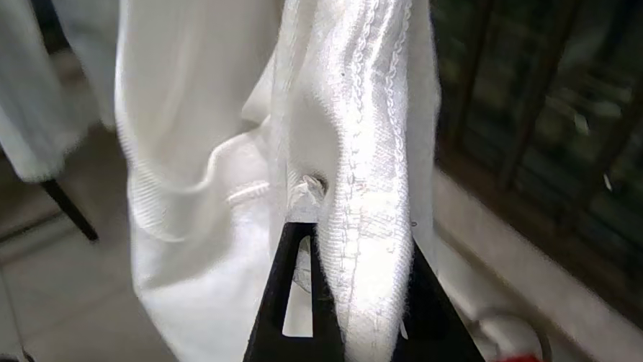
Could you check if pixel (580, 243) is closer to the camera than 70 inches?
Yes
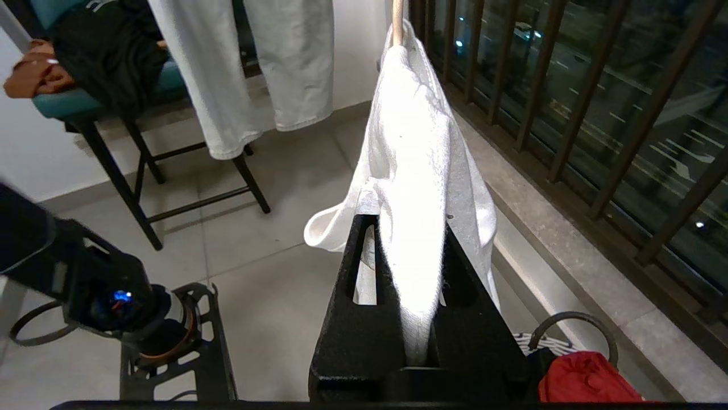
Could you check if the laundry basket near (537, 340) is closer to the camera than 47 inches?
Yes
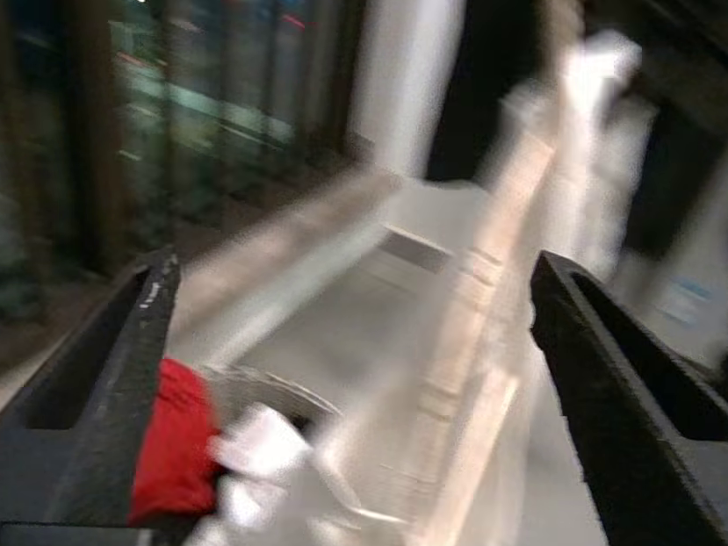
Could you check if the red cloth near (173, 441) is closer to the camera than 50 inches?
Yes
